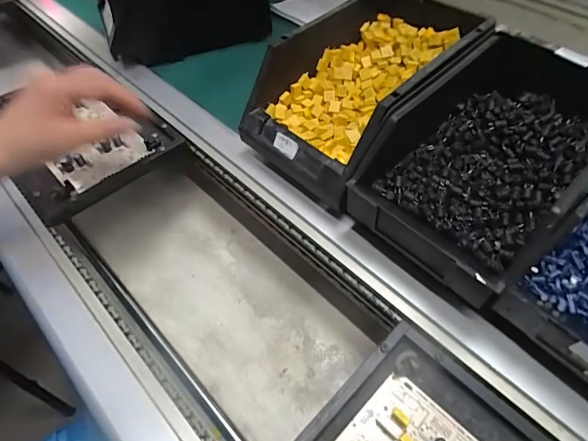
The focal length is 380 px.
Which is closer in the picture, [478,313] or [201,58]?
[478,313]

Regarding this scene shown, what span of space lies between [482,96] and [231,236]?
0.34 m

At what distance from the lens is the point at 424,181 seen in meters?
0.34

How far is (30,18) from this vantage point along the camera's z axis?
0.70 metres

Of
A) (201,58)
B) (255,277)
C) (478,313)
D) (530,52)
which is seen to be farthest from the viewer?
(201,58)

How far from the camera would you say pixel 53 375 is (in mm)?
1090

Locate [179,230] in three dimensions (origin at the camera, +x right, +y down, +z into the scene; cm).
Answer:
(-15.9, 1.4, 52.9)

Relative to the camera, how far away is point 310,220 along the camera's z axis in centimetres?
38.1

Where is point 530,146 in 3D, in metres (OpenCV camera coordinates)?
(0.221, -0.069, 0.343)

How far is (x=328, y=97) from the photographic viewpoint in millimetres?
433

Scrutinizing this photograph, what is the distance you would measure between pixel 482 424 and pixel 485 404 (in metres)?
0.01

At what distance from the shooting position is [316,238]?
37.0 centimetres

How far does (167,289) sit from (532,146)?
0.43 meters

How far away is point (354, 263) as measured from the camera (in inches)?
13.75

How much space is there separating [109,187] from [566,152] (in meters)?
0.47

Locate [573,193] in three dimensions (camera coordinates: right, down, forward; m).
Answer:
(0.186, -0.018, 0.243)

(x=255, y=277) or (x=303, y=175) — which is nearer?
(x=303, y=175)

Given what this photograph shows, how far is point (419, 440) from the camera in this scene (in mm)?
261

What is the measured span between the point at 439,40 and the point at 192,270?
1.309ft

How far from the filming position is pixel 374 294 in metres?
0.34

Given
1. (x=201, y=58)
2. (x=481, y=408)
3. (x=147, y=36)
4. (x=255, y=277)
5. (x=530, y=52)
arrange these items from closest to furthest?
(x=481, y=408) < (x=530, y=52) < (x=255, y=277) < (x=201, y=58) < (x=147, y=36)

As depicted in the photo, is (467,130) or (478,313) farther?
(467,130)

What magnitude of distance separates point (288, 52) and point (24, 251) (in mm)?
323
